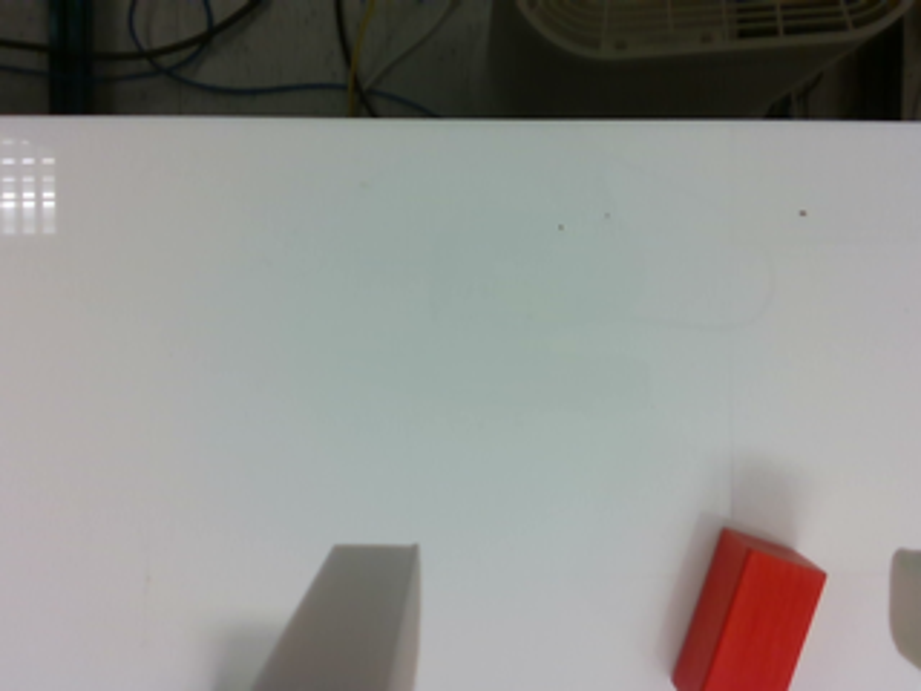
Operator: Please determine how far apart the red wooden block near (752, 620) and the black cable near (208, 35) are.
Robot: Approx. 1151 mm.
